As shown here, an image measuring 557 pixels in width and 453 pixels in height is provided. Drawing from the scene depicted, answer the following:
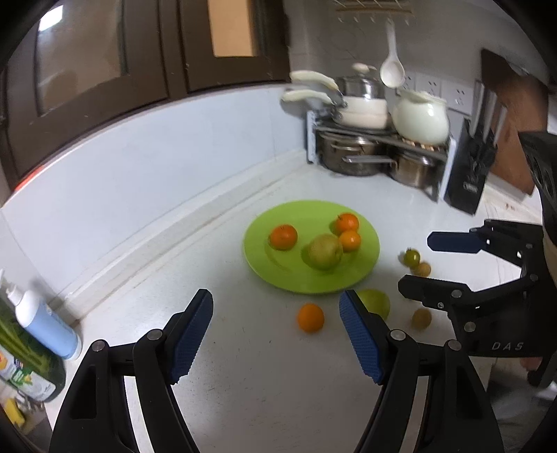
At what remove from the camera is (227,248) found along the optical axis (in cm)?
36.8

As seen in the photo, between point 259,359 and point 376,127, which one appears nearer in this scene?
point 259,359

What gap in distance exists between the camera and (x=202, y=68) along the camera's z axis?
1.101 ft

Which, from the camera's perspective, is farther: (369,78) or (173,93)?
(369,78)

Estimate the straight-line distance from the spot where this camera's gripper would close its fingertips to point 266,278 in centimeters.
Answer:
15.8

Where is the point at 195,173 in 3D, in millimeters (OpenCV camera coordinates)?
(-155, -121, 380)

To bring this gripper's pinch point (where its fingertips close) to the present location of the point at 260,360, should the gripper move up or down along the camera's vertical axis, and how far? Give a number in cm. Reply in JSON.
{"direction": "down", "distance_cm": 10.6}

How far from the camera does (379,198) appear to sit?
1.499ft

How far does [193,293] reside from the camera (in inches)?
11.62

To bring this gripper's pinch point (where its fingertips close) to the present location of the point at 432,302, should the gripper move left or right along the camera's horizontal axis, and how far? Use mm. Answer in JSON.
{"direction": "right", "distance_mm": 99}

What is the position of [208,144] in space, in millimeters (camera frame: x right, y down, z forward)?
(-131, -179, 375)

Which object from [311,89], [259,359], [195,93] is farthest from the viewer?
[311,89]

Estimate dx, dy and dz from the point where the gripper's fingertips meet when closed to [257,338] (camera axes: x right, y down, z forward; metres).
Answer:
(-0.022, 0.089, 0.106)

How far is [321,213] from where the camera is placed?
1.327ft

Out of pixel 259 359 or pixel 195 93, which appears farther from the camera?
pixel 195 93

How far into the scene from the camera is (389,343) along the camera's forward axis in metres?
0.07

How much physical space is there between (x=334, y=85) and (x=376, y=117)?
0.14 metres

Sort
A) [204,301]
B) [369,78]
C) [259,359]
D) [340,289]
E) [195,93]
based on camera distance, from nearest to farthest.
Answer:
[204,301] < [259,359] < [340,289] < [195,93] < [369,78]

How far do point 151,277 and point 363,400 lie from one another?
362 millimetres

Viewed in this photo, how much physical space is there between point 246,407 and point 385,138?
578mm

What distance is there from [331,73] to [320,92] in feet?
0.56

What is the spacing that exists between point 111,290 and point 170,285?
5.06 inches

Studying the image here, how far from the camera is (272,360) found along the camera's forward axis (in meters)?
0.21

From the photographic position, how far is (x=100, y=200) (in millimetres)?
250

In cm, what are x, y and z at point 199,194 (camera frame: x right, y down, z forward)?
(-15.5, -8.4, 40.7)

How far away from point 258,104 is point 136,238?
0.38 m

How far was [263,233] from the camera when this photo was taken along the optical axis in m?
0.37
